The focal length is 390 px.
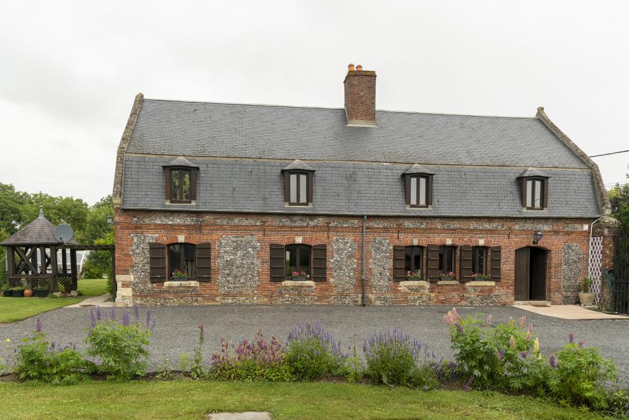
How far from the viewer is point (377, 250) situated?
52.9ft

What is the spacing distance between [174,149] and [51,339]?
8636mm

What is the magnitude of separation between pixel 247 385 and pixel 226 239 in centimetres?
967

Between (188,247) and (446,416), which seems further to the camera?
(188,247)

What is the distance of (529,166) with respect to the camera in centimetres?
1758

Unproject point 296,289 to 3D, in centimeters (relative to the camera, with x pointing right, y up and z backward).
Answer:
(-73, -319, -1577)

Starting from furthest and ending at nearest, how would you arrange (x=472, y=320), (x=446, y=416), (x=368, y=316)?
(x=368, y=316)
(x=472, y=320)
(x=446, y=416)

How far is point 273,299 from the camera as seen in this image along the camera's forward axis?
1564cm

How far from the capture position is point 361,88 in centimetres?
1904

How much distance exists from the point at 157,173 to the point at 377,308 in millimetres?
10169

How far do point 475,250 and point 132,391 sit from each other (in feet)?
47.1

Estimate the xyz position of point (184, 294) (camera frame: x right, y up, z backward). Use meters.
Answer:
(-5.08, -3.27, -15.28)

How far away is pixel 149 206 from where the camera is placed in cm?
1492

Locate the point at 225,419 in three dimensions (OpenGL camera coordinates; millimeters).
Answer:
(-1174, -2747, -5148)

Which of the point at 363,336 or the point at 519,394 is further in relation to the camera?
the point at 363,336

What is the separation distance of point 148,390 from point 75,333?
6086 mm

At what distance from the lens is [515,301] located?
1698 cm

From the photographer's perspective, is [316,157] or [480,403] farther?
[316,157]

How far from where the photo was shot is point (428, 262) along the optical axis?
1620cm

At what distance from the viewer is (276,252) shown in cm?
1565

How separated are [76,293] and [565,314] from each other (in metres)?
20.8

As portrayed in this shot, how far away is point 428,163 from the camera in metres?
17.2

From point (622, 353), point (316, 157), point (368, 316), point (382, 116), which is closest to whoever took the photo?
point (622, 353)
